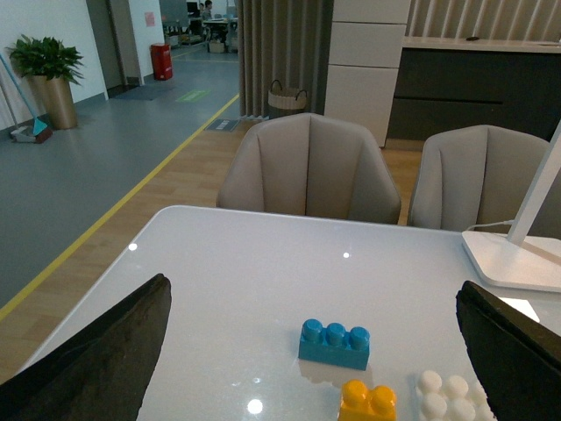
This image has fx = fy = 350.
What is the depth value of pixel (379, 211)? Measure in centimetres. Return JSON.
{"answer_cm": 90.6}

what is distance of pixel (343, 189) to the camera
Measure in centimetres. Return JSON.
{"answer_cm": 90.7}

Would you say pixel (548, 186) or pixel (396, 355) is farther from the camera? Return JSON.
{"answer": "pixel (548, 186)"}

